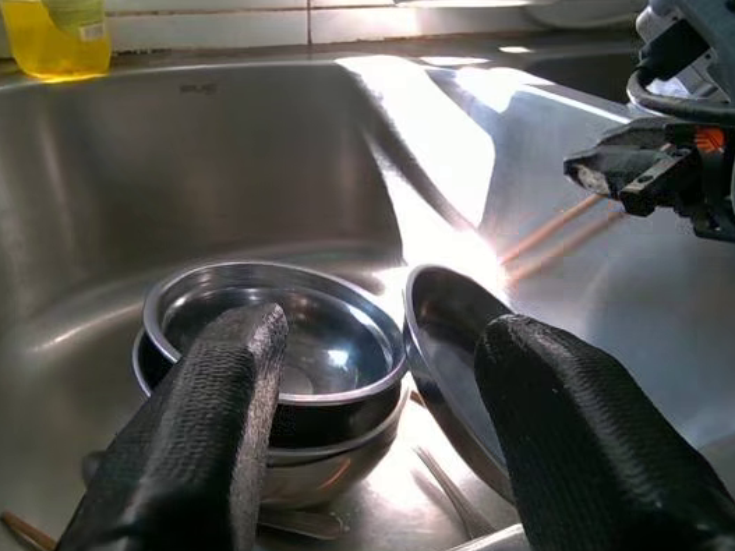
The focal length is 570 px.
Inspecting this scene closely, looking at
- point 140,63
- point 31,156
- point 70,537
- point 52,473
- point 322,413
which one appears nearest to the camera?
point 70,537

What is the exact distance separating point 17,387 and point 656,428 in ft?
1.35

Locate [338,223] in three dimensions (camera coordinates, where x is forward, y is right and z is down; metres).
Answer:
(0.554, -0.029, -0.050)

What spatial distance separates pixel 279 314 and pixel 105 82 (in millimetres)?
413

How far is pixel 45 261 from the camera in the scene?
408 millimetres

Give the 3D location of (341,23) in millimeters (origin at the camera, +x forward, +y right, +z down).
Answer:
(555, -27, -248)

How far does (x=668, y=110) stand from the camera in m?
0.20

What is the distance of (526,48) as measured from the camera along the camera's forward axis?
580mm

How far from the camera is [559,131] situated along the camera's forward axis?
0.41 m

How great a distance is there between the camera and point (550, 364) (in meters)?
0.08

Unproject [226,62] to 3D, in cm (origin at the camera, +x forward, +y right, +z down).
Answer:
(48.5, -12.2, -18.5)

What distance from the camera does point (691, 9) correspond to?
194 mm

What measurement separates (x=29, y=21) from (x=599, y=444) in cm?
47.0

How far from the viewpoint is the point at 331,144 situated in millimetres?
524

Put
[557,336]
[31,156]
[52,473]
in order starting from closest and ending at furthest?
[557,336] → [52,473] → [31,156]

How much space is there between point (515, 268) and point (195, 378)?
425mm

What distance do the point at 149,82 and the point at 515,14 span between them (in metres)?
0.41

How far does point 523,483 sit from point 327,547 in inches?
10.90

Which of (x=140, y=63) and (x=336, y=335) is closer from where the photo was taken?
(x=336, y=335)

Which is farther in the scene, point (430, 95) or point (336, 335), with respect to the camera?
point (430, 95)

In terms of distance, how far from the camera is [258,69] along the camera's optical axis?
1.592 feet

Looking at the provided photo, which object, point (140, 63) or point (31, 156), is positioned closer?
point (31, 156)

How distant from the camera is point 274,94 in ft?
1.62
